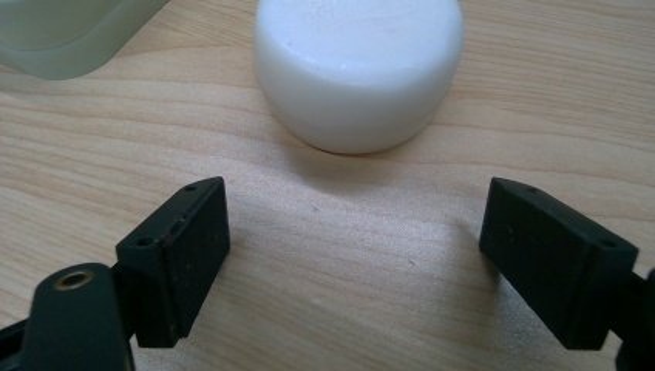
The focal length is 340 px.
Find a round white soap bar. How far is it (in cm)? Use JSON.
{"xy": [357, 57], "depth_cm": 8.9}
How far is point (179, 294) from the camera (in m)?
0.065
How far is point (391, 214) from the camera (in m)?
0.108
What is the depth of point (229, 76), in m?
0.135
